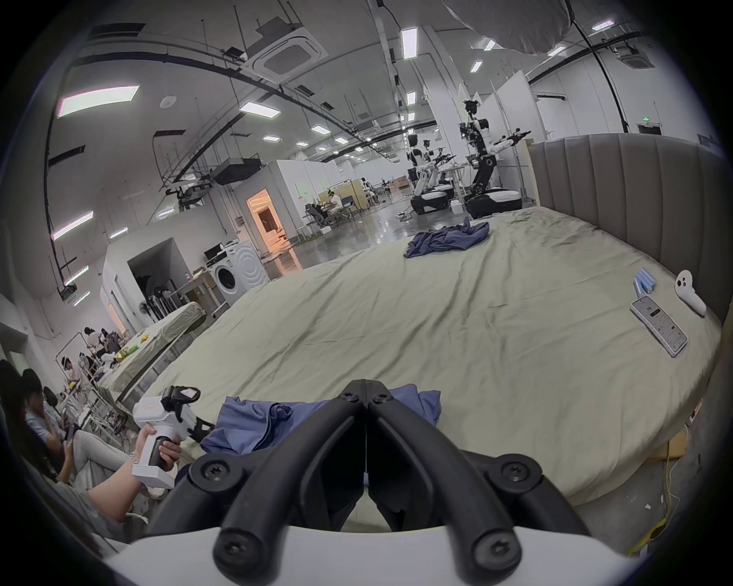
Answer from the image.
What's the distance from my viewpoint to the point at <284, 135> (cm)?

618.0 cm

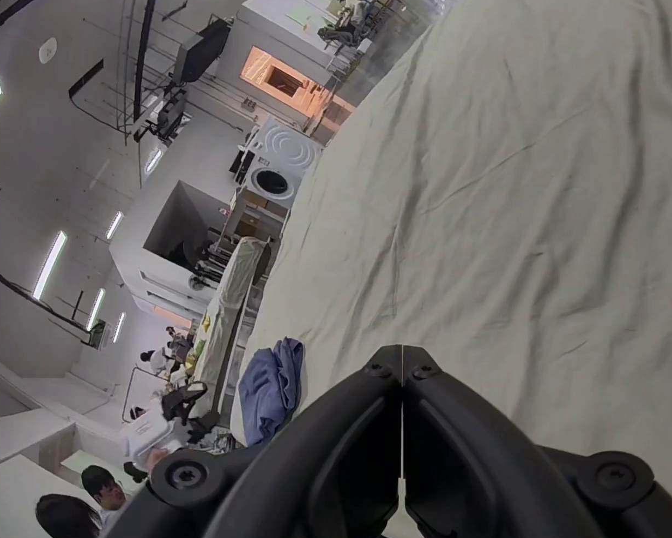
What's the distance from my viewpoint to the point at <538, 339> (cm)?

19.1 cm

